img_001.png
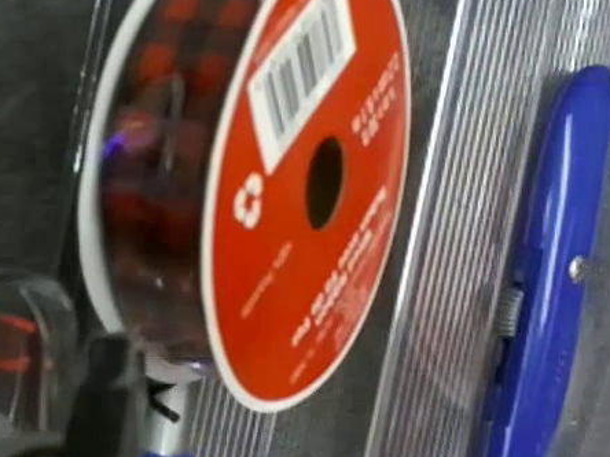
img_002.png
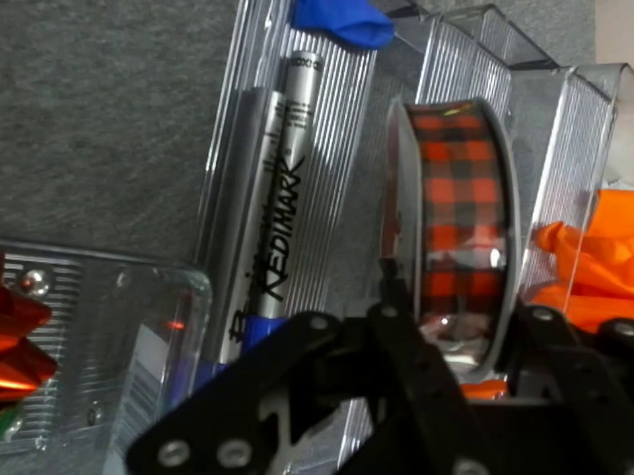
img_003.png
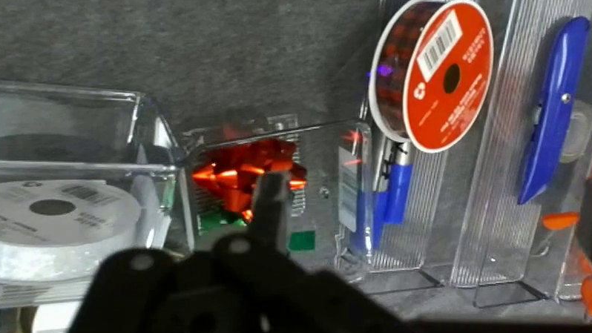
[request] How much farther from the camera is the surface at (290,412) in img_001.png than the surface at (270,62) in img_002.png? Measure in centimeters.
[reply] 6.7
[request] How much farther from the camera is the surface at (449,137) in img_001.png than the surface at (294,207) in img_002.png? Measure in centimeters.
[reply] 9.8
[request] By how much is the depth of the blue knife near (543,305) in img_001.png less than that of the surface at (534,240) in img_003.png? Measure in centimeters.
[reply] 16.1
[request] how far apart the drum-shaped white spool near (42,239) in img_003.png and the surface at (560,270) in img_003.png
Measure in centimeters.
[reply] 41.6
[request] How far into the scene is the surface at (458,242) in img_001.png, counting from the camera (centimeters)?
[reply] 33.5
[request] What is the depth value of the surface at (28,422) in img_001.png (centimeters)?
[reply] 22.4
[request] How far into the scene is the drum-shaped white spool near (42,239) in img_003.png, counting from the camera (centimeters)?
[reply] 21.5
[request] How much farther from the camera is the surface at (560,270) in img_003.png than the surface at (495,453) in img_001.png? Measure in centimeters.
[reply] 13.3
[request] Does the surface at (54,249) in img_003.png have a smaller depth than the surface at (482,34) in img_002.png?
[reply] Yes.
